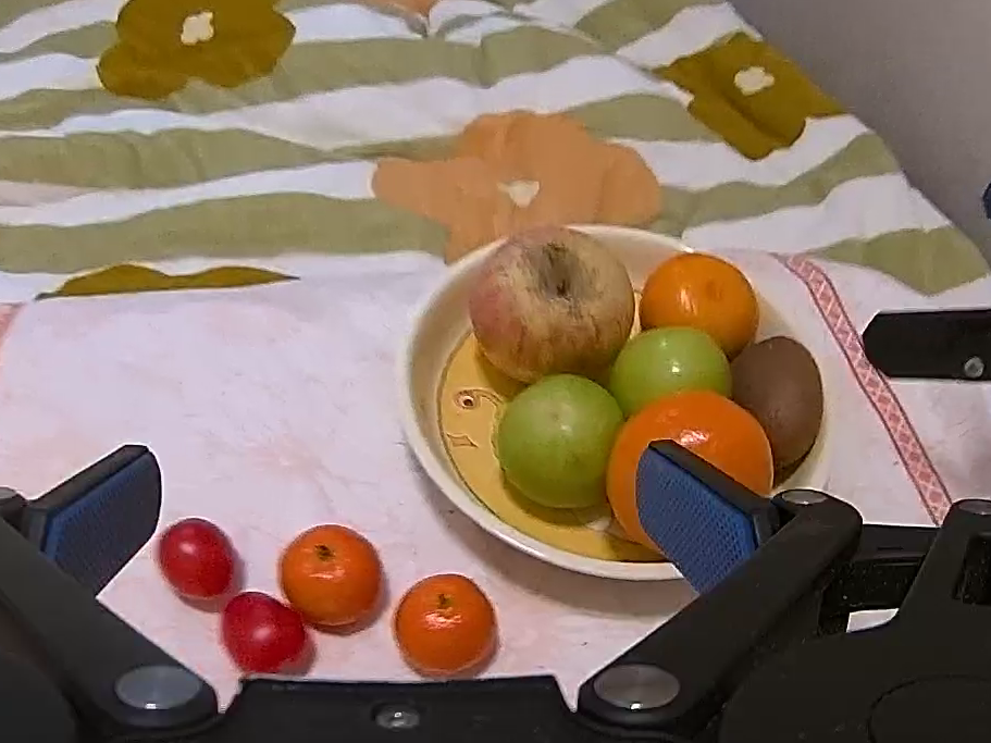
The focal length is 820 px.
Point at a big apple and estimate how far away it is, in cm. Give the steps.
Location: (552, 301)
Opposite edges: (468, 314), (636, 295)
Size in the image = √((636 - 468)² + (314 - 295)²) = 169 px
True size ≈ 7.4 cm
Depth = focal length · true size / size in the image = 820 · 7.4 / 169 = 35.9 cm
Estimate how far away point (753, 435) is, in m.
0.267
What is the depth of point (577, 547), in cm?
30.7
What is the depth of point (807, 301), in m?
0.415
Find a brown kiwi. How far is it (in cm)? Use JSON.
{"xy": [778, 392], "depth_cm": 31.8}
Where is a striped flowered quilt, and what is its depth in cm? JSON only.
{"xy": [218, 125], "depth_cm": 85.8}
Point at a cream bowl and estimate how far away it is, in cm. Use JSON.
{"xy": [426, 386], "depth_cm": 36.1}
